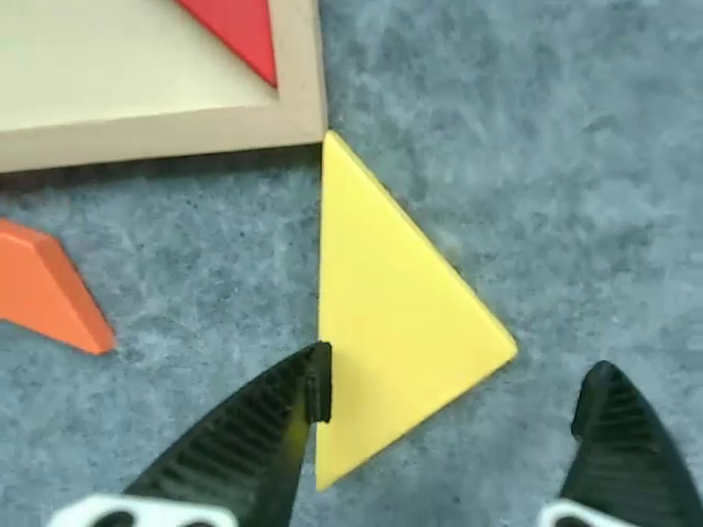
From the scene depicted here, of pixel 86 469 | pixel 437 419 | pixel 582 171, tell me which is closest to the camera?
pixel 582 171

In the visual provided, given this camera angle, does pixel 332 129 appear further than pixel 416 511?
No

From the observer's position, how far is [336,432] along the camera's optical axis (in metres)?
0.128

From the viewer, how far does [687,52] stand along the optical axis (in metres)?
0.107

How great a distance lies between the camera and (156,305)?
138 millimetres

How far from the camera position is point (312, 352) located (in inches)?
4.51

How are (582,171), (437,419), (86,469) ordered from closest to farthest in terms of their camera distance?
1. (582,171)
2. (437,419)
3. (86,469)

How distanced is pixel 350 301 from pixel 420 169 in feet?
0.118

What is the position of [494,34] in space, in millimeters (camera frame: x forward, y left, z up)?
(111, -29, 51)

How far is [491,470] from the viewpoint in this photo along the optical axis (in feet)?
0.450

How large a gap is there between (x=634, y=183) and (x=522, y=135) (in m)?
0.028

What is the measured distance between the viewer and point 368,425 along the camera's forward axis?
124 mm

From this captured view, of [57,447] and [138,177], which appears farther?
[57,447]

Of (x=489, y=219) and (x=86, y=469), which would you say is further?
(x=86, y=469)

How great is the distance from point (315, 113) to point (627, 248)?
80 mm

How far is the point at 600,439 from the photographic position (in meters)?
0.090

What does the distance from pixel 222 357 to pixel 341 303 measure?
4.4 cm

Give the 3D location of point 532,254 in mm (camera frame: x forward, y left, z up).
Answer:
(121, -41, 2)

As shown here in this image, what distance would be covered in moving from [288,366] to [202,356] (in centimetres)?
4.2

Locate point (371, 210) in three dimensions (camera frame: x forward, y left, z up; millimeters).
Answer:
(110, -2, 12)

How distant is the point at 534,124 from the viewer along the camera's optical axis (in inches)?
4.49

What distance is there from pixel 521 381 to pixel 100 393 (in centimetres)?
12.1

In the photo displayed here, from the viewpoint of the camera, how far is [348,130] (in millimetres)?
120
